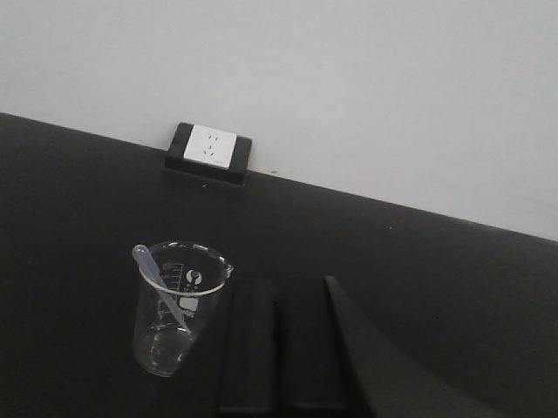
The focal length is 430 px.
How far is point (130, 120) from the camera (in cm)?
85.8
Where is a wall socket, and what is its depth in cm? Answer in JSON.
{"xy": [210, 145], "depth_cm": 82.6}
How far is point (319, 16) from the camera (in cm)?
77.5
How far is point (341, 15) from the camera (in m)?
0.77
